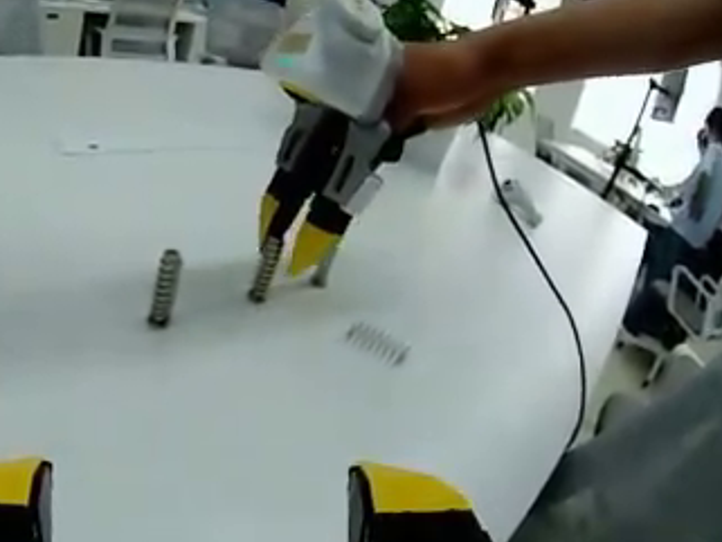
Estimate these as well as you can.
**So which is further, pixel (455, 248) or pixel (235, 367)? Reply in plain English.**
Looking at pixel (455, 248) and pixel (235, 367), the one further back is pixel (455, 248).

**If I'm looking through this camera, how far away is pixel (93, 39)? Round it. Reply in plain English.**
From the viewpoint of this photo, pixel (93, 39) is 247cm away.

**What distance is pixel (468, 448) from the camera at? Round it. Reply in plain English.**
The distance between the lens and pixel (468, 448) is 33cm.

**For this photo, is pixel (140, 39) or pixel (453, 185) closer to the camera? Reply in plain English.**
Of pixel (453, 185) and pixel (140, 39), the one nearer the lens is pixel (453, 185).

